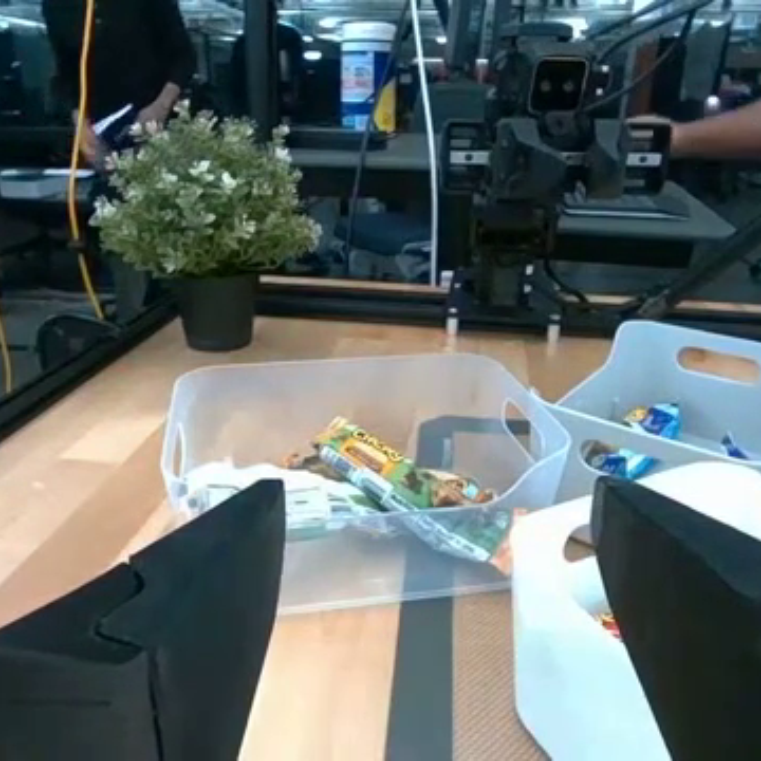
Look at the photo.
Is the small flowering plant at <199, 218>'s width under 40 cm? Return JSON. Answer: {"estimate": true}
The small flowering plant at <199, 218> is how far from the camera, in cm? Return JSON. Answer: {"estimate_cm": 58.0}
